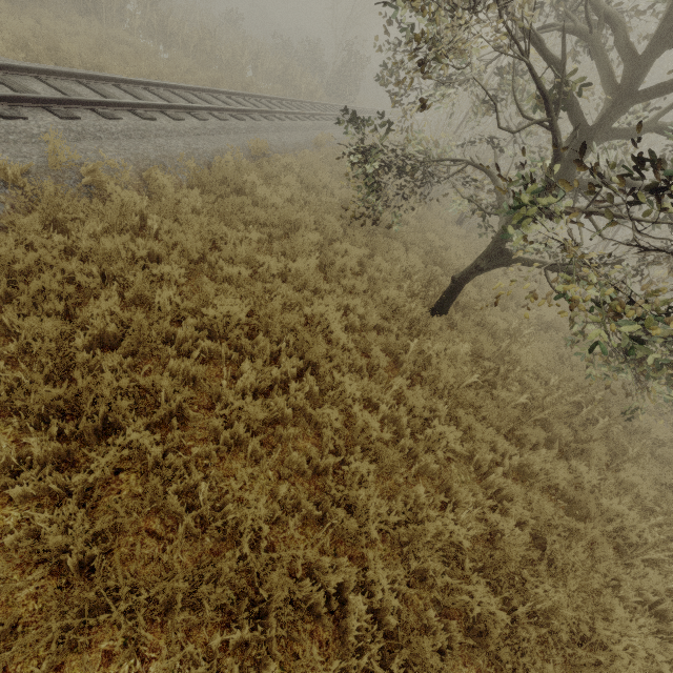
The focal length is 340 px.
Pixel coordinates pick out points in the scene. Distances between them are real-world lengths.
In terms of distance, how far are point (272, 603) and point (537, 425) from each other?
5.34 metres

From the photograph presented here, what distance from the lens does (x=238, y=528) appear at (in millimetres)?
3266

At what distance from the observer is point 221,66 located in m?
18.8

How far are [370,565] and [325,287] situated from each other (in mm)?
4845

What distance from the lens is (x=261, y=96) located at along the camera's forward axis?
15.3 metres

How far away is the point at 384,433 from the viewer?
4.33 meters

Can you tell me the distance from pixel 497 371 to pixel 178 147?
916cm

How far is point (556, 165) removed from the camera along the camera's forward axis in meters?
3.50

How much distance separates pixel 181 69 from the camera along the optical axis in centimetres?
1555

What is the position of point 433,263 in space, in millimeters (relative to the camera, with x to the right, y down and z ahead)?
(2943, -2211, 10180)

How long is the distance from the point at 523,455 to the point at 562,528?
127cm

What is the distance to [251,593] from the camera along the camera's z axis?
9.64ft

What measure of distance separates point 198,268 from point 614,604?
7.59m

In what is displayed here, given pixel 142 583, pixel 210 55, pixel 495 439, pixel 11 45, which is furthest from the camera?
pixel 210 55

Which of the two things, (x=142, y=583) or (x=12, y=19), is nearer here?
(x=142, y=583)

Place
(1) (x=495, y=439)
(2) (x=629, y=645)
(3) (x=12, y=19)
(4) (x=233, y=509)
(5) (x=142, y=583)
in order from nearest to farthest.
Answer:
(5) (x=142, y=583)
(4) (x=233, y=509)
(2) (x=629, y=645)
(1) (x=495, y=439)
(3) (x=12, y=19)

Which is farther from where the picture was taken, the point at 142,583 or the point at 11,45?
the point at 11,45

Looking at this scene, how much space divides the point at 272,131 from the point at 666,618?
15.8m

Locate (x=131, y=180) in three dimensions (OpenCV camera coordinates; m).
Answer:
(-4.15, -3.17, 6.84)

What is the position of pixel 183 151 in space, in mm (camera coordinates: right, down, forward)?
(-3662, -4417, 8055)

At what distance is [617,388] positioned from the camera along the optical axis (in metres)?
7.82

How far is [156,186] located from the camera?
711 cm

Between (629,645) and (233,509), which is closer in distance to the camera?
(233,509)
